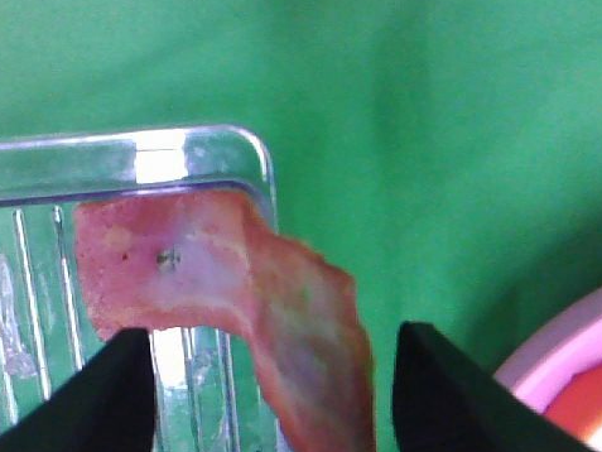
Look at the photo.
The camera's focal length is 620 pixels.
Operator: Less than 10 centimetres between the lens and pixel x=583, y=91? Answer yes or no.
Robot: No.
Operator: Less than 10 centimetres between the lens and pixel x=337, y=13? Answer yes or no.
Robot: No.
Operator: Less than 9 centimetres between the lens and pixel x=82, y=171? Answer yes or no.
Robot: No.
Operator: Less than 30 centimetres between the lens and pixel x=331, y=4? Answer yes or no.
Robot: Yes.
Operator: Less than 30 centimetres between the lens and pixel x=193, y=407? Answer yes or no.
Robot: Yes.
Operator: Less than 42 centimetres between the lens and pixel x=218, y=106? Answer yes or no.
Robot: Yes.
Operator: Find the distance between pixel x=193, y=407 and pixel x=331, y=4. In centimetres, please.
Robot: 12.6
